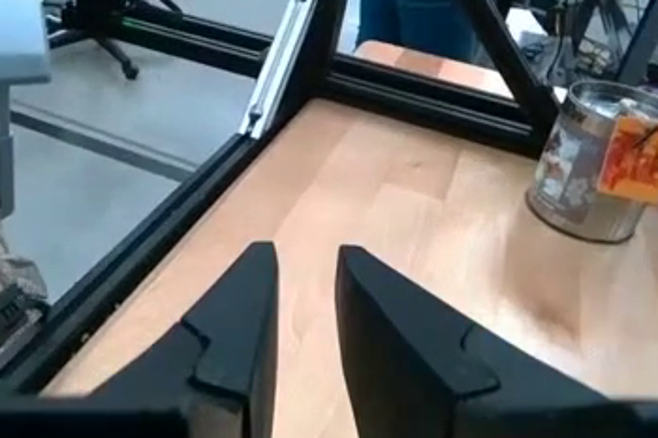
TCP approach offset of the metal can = 27.7 cm
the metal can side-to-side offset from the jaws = Right by 21.4 cm
